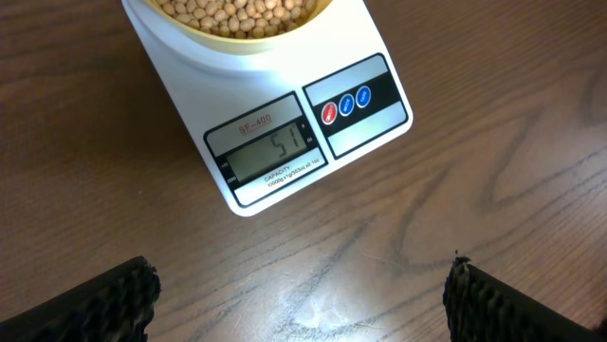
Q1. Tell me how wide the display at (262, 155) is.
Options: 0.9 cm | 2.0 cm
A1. 2.0 cm

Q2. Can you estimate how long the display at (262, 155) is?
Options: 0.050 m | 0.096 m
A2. 0.050 m

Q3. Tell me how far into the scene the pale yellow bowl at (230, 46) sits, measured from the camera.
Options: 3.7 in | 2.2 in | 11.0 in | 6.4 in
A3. 6.4 in

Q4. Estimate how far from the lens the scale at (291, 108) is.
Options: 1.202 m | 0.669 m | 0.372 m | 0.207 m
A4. 0.207 m

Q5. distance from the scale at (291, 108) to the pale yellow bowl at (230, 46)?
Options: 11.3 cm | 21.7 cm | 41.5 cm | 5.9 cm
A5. 5.9 cm

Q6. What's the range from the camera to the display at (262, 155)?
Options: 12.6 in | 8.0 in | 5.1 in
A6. 8.0 in

